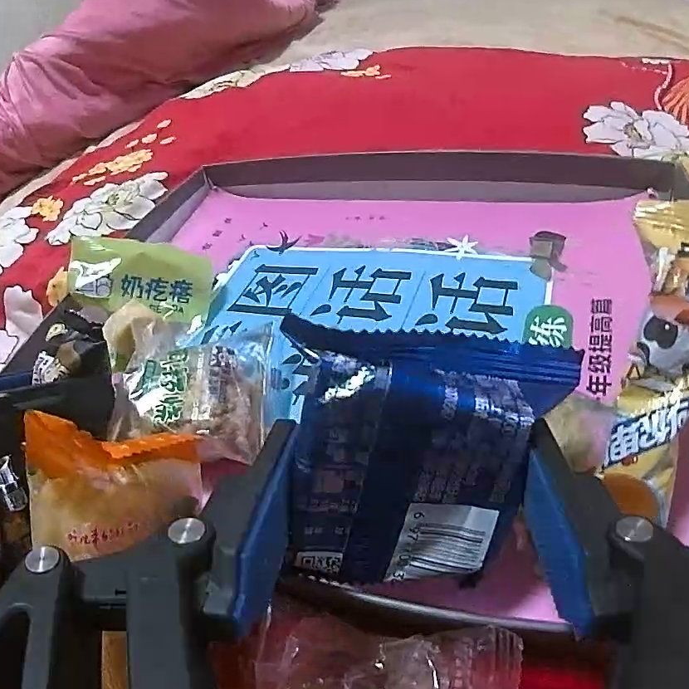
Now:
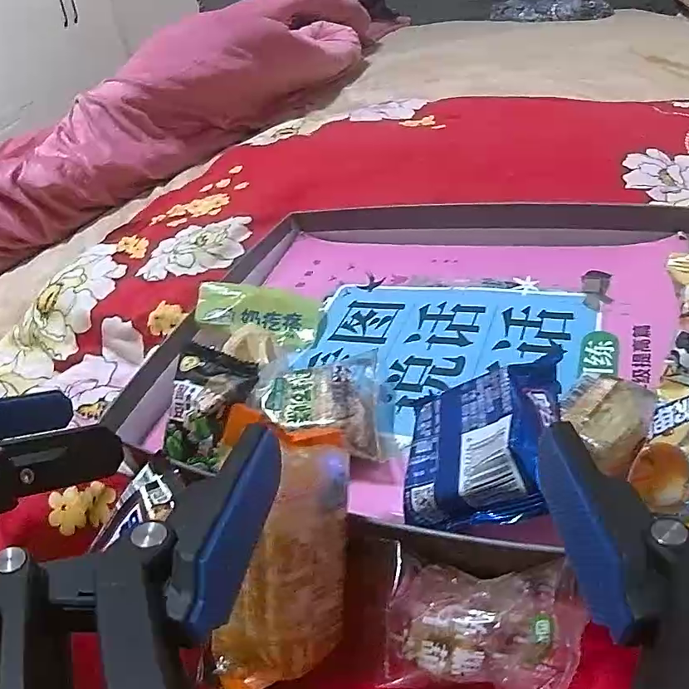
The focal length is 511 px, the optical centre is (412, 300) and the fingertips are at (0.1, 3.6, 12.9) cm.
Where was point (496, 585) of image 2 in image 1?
[395, 653]
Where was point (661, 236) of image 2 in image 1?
[627, 194]
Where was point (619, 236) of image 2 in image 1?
[579, 192]
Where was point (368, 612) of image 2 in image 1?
[241, 663]
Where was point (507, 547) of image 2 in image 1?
[409, 609]
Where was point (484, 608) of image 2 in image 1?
[373, 687]
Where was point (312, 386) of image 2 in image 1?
[186, 372]
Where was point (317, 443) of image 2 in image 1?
[149, 459]
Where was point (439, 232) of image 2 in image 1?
[368, 185]
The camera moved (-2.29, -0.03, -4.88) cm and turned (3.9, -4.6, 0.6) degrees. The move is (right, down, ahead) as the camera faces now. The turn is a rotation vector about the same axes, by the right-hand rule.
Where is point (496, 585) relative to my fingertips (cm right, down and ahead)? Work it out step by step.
Same point in image 1: (395, 653)
Lens distortion: too large to triangulate
Depth by eye ≈ 14.1 cm
Right of the camera ≈ 2.6 cm
Down from the camera ≈ 9.0 cm
From the fingertips = (right, down, depth) − fingertips = (2.6, 9.0, 14.1) − (0.1, 3.6, 12.9) = (2.5, 5.4, 1.2) cm
Between the fingers? no
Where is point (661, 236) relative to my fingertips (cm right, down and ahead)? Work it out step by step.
Same point in image 1: (627, 194)
Lens distortion: too large to triangulate
Depth by eye ≈ 29.3 cm
Right of the camera ≈ 15.7 cm
Down from the camera ≈ -4.0 cm
From the fingertips = (right, down, depth) − fingertips = (15.7, -4.0, 29.3) − (0.1, 3.6, 12.9) = (15.6, -7.6, 16.4) cm
Between the fingers? no
